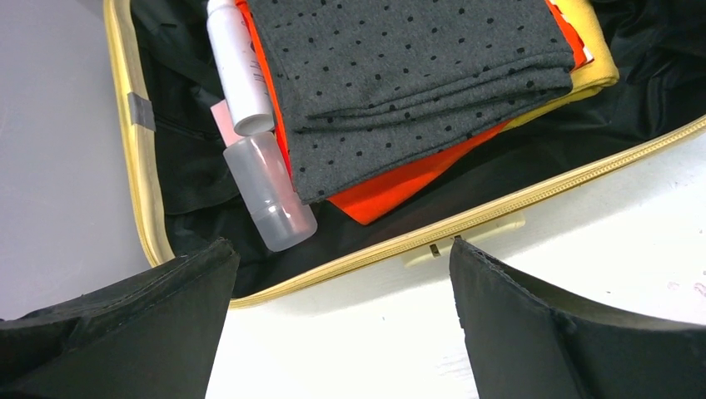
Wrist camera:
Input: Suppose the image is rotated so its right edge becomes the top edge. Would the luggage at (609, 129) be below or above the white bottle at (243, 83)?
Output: above
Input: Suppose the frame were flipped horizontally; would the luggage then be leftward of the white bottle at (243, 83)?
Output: yes
